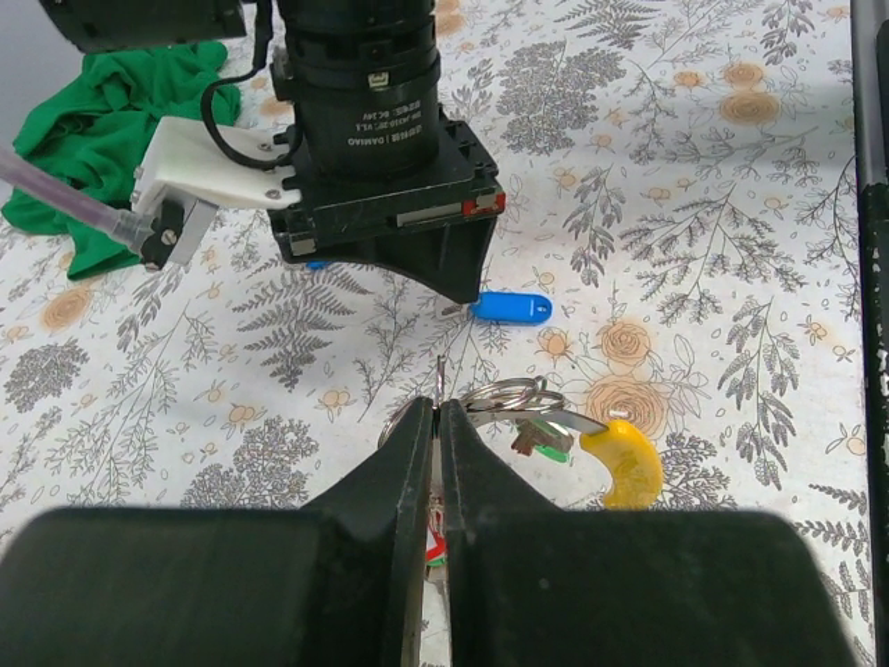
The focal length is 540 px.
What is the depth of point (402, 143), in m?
0.209
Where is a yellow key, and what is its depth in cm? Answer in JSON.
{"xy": [621, 448], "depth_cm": 16.2}
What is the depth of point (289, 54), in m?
0.192
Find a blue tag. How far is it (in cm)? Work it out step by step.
Location: (497, 306)
Edges: (471, 305), (552, 310)
Size in the image = √((552 - 471)² + (310 - 305)²) = 81 px
Physical size ≈ 4.7 cm
Distance = focal length × physical size / size in the image = 540 × 4.7 / 81 = 31.3 cm
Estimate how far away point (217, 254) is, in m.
0.409
